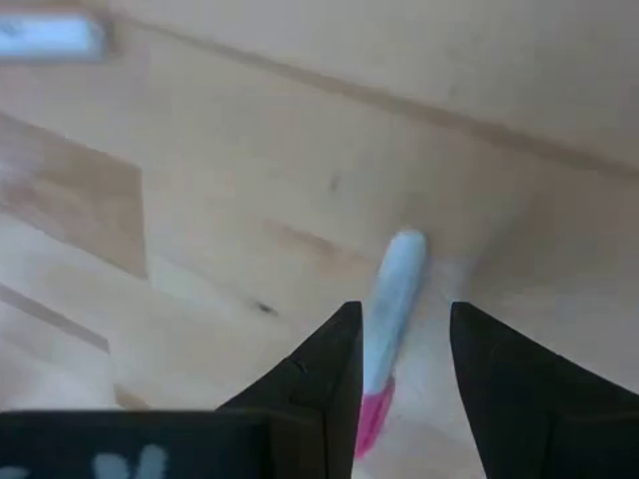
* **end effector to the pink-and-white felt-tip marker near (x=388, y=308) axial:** 0.006 m.
